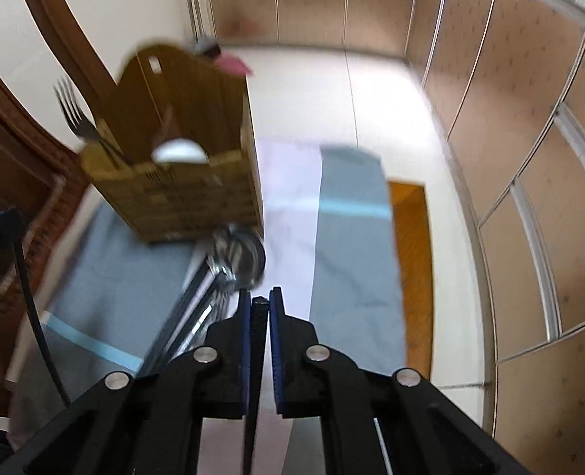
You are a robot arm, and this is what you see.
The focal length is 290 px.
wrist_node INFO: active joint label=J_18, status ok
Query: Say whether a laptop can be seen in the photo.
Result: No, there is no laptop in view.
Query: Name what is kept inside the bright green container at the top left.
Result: The container is brown, not green; it holds utensils
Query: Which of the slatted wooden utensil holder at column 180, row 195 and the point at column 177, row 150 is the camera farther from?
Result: The slatted wooden utensil holder.
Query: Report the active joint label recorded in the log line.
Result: J_18
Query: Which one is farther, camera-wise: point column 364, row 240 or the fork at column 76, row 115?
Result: Point column 364, row 240.
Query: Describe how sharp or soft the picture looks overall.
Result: Somewhat soft and blurry
